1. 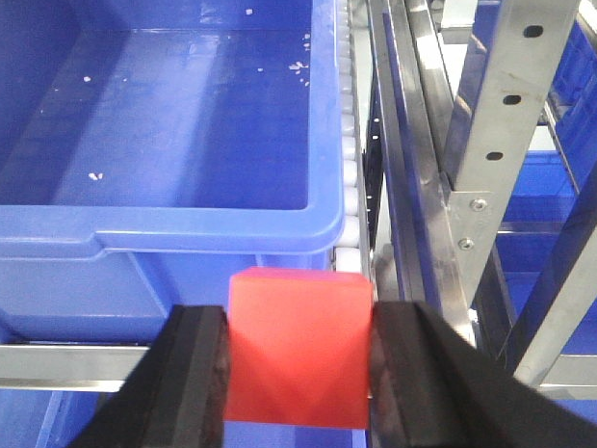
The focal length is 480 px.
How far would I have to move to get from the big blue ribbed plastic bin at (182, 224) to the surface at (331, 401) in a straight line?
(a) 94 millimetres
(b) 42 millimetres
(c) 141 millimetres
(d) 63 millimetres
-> c
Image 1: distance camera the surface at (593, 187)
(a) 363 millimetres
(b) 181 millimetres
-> a
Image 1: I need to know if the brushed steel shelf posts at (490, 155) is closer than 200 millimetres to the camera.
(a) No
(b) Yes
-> a
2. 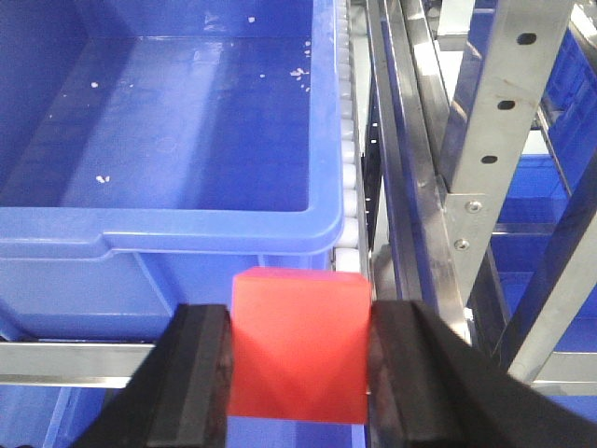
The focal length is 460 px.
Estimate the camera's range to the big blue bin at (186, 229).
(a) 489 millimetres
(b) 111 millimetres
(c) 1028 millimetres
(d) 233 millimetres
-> d
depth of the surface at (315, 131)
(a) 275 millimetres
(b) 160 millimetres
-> a
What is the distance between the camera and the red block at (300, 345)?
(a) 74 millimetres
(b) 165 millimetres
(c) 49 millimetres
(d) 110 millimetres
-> d
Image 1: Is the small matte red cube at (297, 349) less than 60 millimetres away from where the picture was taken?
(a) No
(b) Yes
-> a
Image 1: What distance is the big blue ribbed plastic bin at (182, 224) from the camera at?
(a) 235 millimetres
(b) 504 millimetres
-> a
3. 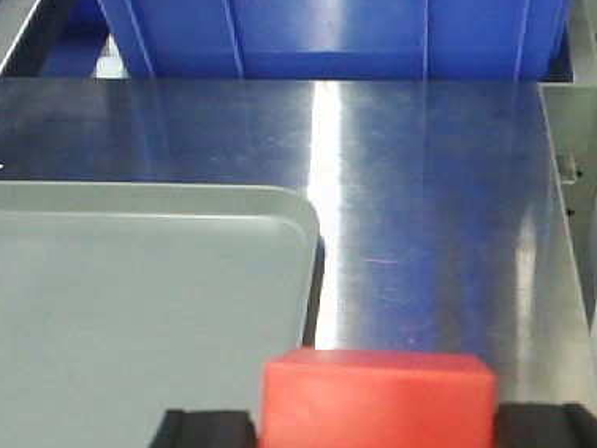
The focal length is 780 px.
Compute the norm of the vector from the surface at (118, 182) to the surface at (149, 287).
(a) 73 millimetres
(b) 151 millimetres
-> a
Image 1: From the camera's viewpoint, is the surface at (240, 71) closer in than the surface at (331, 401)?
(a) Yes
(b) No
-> b
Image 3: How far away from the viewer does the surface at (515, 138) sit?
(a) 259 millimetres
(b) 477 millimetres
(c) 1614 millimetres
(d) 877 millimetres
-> b
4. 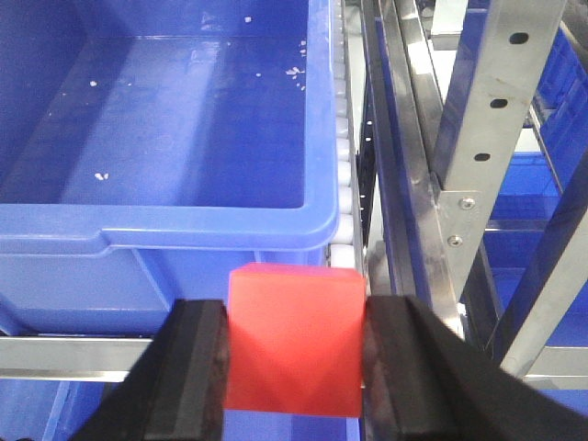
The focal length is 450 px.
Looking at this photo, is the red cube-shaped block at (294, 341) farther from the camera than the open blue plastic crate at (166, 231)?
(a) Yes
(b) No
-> b
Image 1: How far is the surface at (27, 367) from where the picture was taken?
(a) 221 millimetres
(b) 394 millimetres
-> b
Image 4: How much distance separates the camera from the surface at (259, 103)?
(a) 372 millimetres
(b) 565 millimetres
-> b
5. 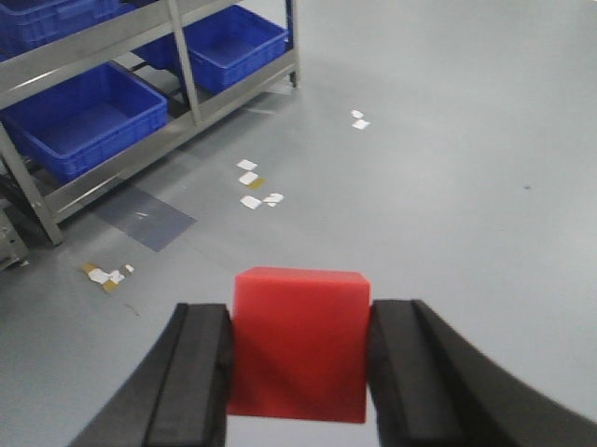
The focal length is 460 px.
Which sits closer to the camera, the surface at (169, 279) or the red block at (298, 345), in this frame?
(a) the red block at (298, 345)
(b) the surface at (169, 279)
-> a
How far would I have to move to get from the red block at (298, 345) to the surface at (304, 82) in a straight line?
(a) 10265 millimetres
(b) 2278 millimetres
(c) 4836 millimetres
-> b
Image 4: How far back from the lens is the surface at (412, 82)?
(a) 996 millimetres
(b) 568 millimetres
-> b
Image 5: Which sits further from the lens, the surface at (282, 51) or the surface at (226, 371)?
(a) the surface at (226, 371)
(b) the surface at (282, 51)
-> b
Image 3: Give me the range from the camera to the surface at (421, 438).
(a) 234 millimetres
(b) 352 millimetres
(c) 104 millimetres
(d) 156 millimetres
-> c
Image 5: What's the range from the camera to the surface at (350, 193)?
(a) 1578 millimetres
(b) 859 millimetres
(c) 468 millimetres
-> a
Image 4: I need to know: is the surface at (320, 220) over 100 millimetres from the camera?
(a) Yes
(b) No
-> a
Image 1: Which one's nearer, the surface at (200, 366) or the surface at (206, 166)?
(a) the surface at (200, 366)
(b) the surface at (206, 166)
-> a
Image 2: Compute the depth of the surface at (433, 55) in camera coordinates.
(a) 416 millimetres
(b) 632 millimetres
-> b
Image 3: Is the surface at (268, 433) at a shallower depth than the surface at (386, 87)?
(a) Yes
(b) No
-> a
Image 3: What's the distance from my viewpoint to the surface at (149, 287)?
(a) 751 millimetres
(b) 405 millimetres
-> b
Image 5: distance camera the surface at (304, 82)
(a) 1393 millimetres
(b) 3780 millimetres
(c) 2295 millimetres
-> c
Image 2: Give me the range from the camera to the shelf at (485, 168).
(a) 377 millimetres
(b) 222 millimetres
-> a
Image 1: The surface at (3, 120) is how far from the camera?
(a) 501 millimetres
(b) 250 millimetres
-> a
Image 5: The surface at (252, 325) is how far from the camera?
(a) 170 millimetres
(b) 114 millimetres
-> b
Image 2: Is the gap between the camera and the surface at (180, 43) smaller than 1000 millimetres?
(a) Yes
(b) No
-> a
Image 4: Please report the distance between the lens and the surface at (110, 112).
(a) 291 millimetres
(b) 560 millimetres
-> b
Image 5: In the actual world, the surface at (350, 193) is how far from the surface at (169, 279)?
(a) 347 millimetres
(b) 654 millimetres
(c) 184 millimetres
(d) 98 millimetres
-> b
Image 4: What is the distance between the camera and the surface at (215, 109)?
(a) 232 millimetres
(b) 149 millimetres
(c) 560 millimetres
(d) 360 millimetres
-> c
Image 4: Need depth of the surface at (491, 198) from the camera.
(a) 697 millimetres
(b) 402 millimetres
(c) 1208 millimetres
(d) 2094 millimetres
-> b
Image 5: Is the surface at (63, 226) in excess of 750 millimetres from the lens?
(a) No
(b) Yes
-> b
